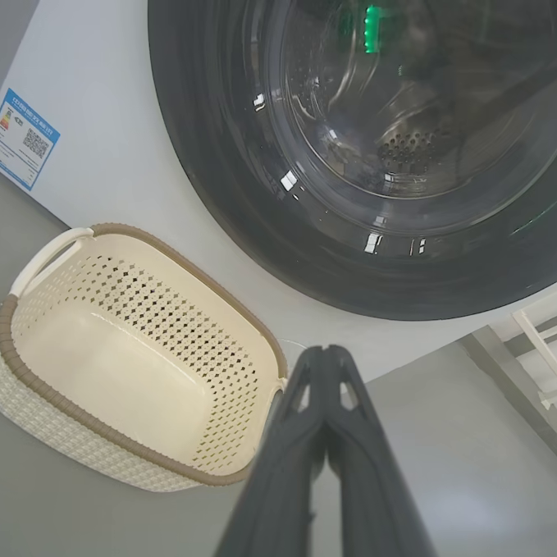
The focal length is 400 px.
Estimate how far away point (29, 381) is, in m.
0.298
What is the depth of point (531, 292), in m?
0.428
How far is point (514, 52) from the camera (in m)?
0.359
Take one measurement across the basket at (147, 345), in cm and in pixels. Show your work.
Physical size ≈ 24.0 cm
Opposite edges: (85, 464), (191, 264)
Size in pixels = √((191 − 85)² + (464 − 264)²) = 226 px
